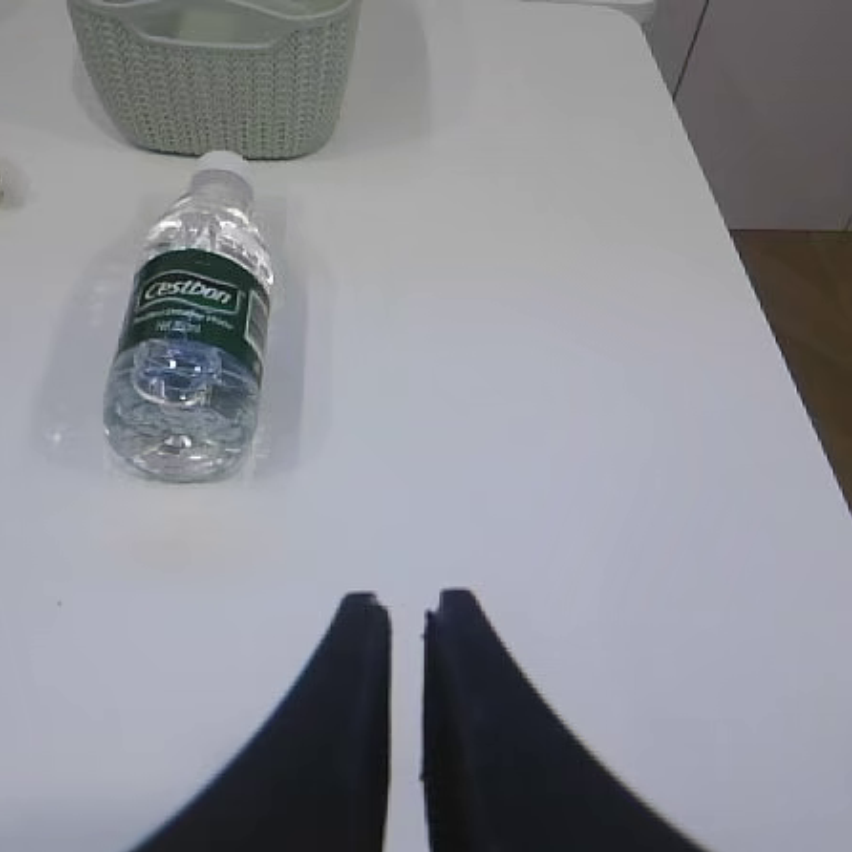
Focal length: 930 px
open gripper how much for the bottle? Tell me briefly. I'd say 2.3 in.
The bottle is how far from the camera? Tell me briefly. Its depth is about 14.5 in.
